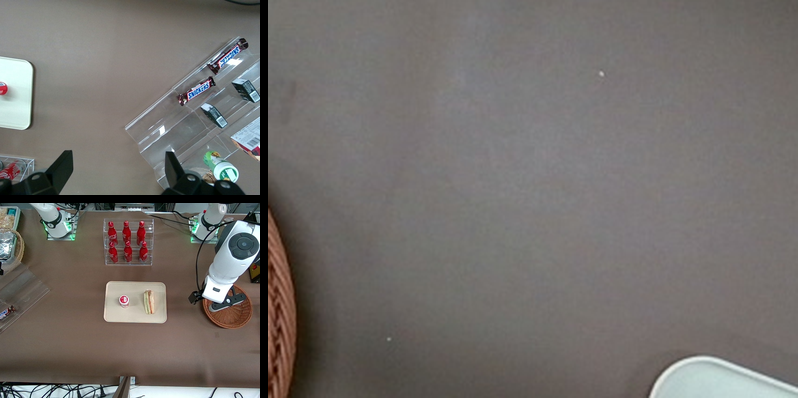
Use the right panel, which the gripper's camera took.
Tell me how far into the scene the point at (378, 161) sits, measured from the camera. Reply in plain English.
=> Close to 48.0 centimetres.
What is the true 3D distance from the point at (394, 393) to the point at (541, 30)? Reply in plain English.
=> Around 25.8 centimetres, point to point.
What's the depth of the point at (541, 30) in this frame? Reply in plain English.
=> Roughly 48.9 centimetres from the viewpoint.
